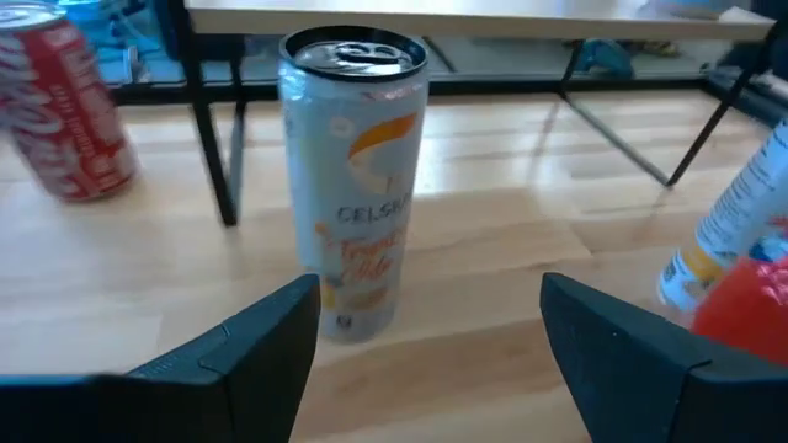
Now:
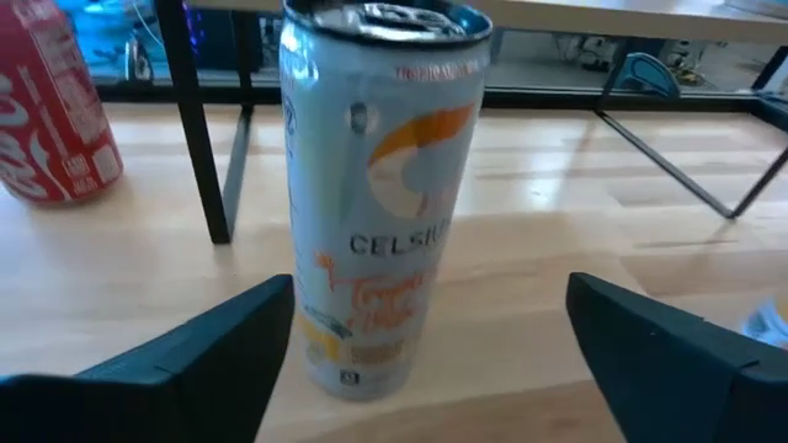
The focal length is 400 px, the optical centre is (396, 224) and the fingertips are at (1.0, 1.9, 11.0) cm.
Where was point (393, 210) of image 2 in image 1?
[368, 189]
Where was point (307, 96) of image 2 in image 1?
[301, 113]
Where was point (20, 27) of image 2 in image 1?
[51, 52]
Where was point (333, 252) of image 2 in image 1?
[325, 222]
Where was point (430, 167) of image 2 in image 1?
[391, 158]
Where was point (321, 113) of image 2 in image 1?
[313, 126]
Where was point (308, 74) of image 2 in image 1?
[301, 98]
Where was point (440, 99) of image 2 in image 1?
[393, 111]
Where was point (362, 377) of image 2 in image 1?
[353, 320]
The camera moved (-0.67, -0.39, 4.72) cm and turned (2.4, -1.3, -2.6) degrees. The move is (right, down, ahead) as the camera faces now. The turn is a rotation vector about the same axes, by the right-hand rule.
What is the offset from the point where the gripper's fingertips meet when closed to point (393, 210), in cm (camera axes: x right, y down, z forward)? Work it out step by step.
Same point in image 1: (368, 189)
Lens distortion: small
Without the rotation = (368, 189) rotated by (-2.4, 1.3, 2.6) degrees = (378, 205)
Shift in x = 378 - 393 = -15 px
Pixels from centre = 378 - 396 = -18 px
Depth = (focal length · move right - pixels from centre · move ahead) / shift = (400 · (-0.67) - (-18) · 4.72) / (-15) = (-268 - (-84.96)) / (-15) = -183.04 / (-15) = 12.2 cm
Right of the camera = (x - centre x) · depth / focal length = (393 - 396) · 12.2 / 400 = -0.1 cm
Down from the camera = (y - centre y) · depth / focal length = (210 - 224) · 12.2 / 400 = -0.4 cm
Offset = (right, down, depth) - fingertips = (-0.1, -0.4, 12.2) - (1.0, 1.9, 11.0) = (-1.1, -2.3, 1.2) cm
Between the fingers? no
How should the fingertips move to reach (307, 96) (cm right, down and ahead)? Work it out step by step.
Same point in image 1: (301, 113)
Lens distortion: small
Without the rotation = (301, 113) rotated by (-2.4, 1.3, 2.6) degrees = (316, 127)
Shift in y = 127 - 96 = 31 px
Pixels from centre = 127 - 224 = -97 px
Depth = (focal length · move down - pixels from centre · move ahead) / shift = (400 · (-0.39) - (-97) · 4.72) / 31 = (-156 - (-457.84)) / 31 = 301.84 / 31 = 9.7 cm
Right of the camera = (x - centre x) · depth / focal length = (307 - 396) · 9.7 / 400 = -2.2 cm
Down from the camera = (y - centre y) · depth / focal length = (96 - 224) · 9.7 / 400 = -3.1 cm
Offset = (right, down, depth) - fingertips = (-2.2, -3.1, 9.7) - (1.0, 1.9, 11.0) = (-3.2, -5.0, -1.3) cm
Between the fingers? no
